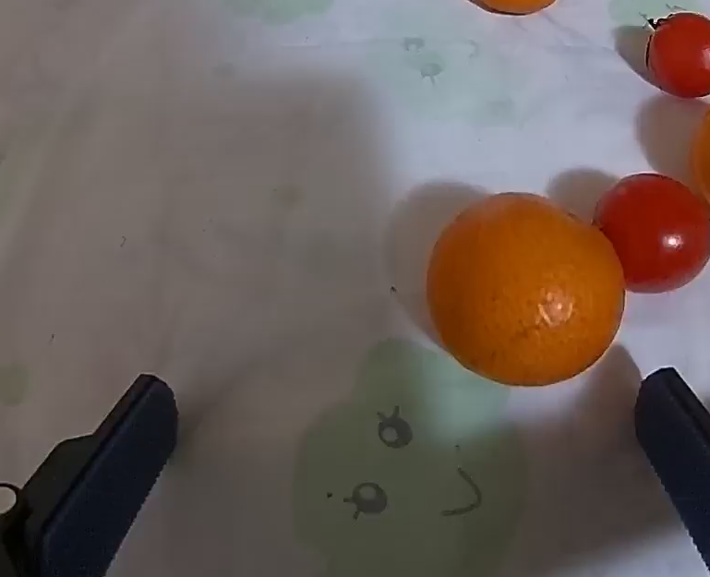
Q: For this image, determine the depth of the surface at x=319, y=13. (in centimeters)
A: 18.4cm
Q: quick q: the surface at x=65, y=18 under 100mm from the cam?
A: no
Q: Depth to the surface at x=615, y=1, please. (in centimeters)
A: 17.7cm
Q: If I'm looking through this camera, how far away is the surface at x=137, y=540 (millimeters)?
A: 106mm
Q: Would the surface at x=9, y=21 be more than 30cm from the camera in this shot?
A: no
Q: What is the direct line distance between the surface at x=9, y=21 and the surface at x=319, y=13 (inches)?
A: 6.3in
